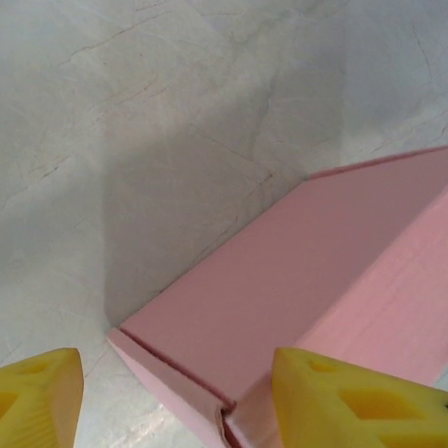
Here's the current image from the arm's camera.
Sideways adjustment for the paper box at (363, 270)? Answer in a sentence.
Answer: The side-to-side move that centers the gripper on the paper box is 2.2 inches right.
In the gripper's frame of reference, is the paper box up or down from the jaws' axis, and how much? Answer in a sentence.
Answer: For the arm to point straight at the paper box, its up/down shift in the gripper's own frame is 0.4 inches up.
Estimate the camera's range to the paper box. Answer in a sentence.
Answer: The distance between the lens and the paper box is 4.5 inches.
